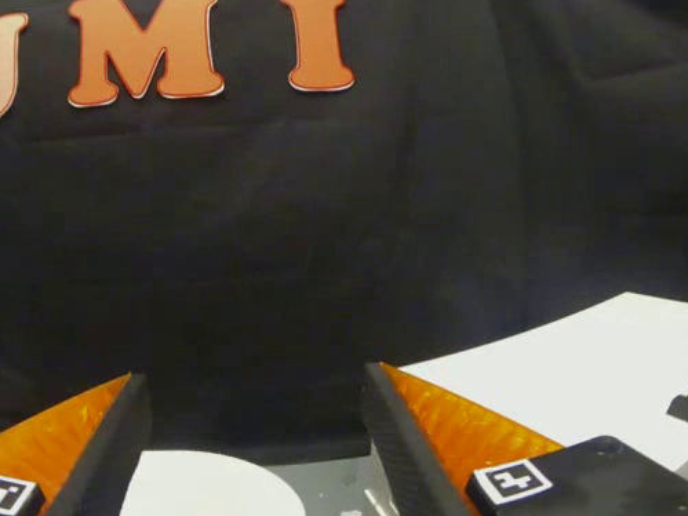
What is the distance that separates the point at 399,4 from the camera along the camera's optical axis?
3.318ft

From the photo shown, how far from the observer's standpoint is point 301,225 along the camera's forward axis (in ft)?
3.503

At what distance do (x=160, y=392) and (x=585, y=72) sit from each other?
145.1 cm

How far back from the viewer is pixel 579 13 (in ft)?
2.857

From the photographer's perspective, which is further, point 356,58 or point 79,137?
point 356,58

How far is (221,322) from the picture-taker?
3.553 ft

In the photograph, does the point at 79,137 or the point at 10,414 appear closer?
the point at 79,137

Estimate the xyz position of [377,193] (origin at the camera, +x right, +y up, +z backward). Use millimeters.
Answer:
(85, 179, -1111)

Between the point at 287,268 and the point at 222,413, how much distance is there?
519 mm

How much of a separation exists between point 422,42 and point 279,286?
817 mm

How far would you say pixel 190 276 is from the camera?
3.369 ft

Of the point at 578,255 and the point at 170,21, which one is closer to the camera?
the point at 170,21

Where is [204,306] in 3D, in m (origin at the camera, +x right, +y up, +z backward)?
(-0.332, -0.143, -1.059)

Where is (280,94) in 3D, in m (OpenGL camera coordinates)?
(-0.138, 0.431, -0.972)

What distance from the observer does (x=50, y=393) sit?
3.401ft

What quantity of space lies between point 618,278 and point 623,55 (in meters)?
0.608

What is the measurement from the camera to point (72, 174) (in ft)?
2.871

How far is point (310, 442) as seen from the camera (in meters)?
1.272

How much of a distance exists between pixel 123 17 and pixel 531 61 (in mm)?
1056

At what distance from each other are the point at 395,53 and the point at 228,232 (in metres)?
0.663

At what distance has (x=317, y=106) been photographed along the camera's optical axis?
1009mm
